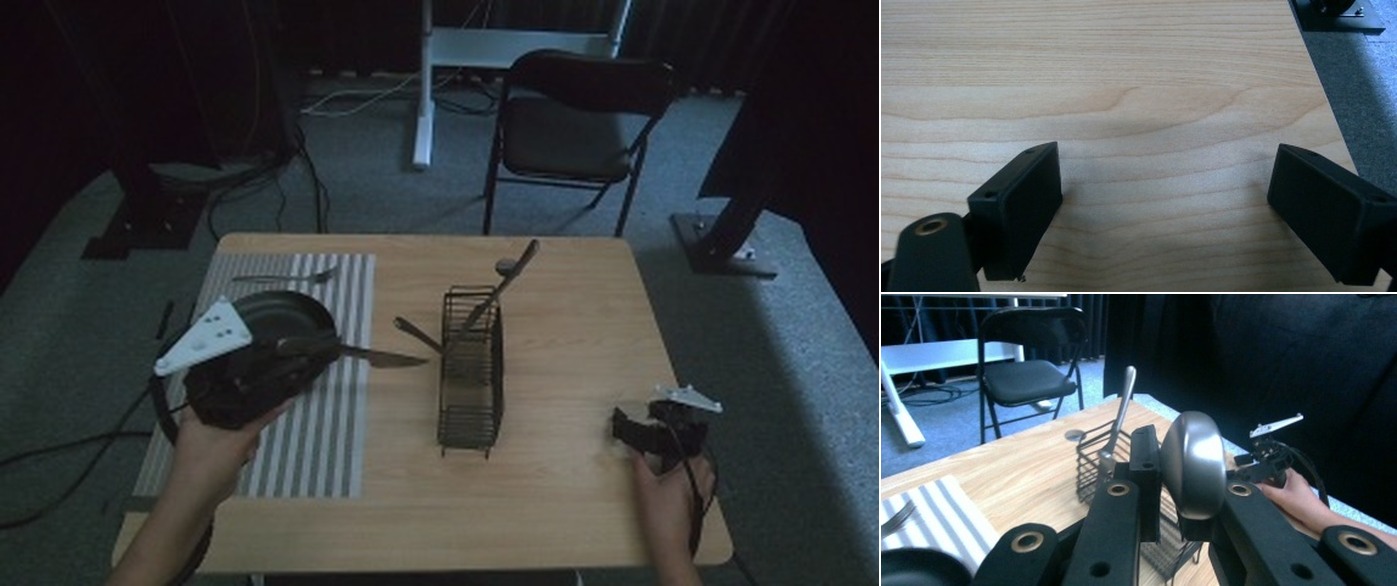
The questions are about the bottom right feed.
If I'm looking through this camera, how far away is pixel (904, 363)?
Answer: about 158 centimetres
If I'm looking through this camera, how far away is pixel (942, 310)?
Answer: about 177 centimetres
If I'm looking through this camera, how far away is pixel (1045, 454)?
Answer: about 55 centimetres
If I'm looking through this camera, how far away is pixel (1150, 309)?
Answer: about 155 centimetres
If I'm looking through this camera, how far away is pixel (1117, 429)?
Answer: about 42 centimetres
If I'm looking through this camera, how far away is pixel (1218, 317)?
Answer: about 135 centimetres
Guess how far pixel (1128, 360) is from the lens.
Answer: about 179 centimetres
